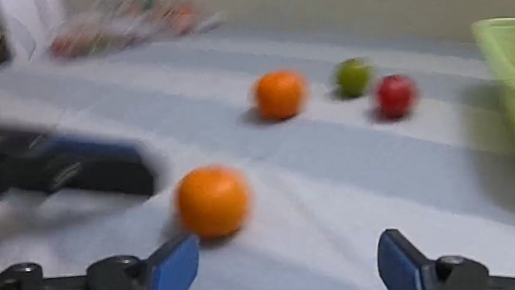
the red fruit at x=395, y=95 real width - 2.7 centimeters
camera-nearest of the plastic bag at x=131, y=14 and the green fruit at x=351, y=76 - the green fruit
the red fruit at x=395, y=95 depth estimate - 28.6 centimeters
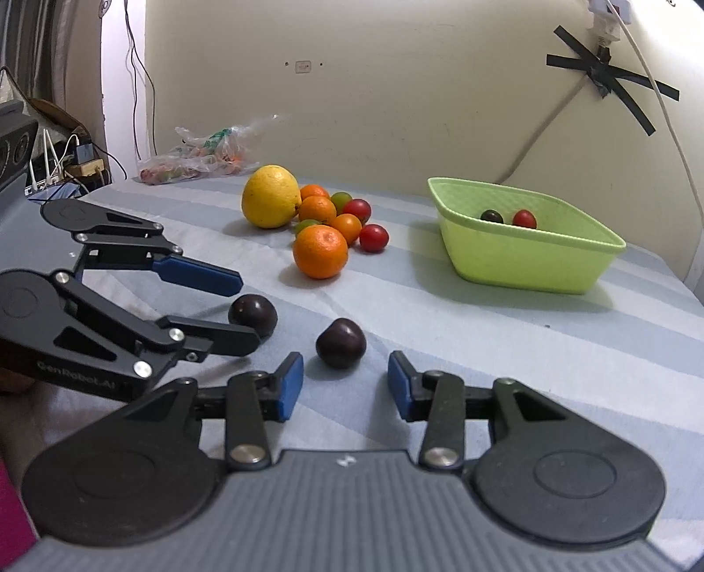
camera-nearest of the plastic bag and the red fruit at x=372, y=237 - the red fruit
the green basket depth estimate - 19.5 centimeters
